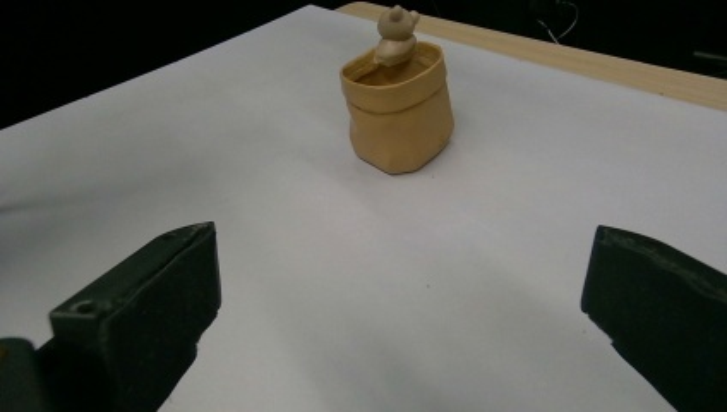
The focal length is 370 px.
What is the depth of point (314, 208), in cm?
28.3
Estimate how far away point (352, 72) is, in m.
0.280
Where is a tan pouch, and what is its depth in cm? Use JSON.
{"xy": [396, 95], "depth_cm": 24.5}
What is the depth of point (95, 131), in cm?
43.5
